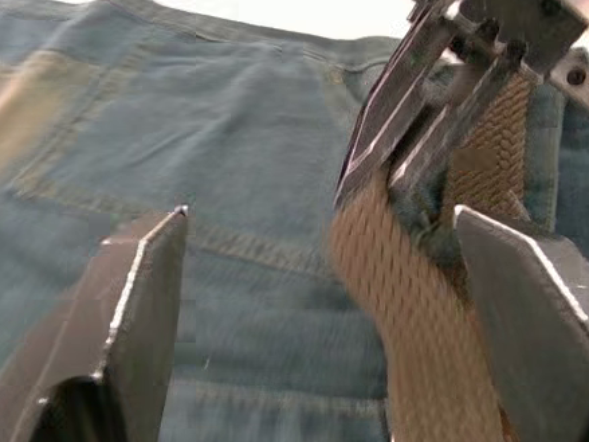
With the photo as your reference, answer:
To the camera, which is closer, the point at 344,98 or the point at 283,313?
the point at 283,313

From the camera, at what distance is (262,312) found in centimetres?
21.0

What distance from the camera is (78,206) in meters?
0.249

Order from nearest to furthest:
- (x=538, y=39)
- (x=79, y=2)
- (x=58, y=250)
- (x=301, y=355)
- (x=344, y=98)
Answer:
(x=538, y=39) < (x=301, y=355) < (x=58, y=250) < (x=344, y=98) < (x=79, y=2)

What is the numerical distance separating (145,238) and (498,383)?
63mm

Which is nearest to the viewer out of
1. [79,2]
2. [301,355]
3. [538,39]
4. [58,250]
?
[538,39]

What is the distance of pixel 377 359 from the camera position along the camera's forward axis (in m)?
0.194

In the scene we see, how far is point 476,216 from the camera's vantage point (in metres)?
0.097

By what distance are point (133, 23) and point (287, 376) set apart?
0.260m

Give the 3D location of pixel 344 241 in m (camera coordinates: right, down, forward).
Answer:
(0.017, 0.007, 0.191)

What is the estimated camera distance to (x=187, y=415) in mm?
184

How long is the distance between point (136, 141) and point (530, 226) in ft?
0.756

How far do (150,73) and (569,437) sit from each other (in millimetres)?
295

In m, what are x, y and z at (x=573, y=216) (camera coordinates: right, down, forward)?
(0.116, -0.002, 0.222)

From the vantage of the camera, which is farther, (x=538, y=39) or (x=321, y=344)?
(x=321, y=344)

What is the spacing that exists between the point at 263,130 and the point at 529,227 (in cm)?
20.7

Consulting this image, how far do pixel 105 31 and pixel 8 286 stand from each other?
7.41 inches

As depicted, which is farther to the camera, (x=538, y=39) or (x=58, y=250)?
(x=58, y=250)

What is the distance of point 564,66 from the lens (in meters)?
0.152

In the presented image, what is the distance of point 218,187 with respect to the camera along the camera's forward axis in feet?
0.835

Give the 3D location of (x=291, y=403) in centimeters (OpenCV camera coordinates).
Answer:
(-0.1, 6.2, 18.5)

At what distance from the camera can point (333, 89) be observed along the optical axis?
0.293 meters

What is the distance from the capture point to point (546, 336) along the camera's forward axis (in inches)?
2.88
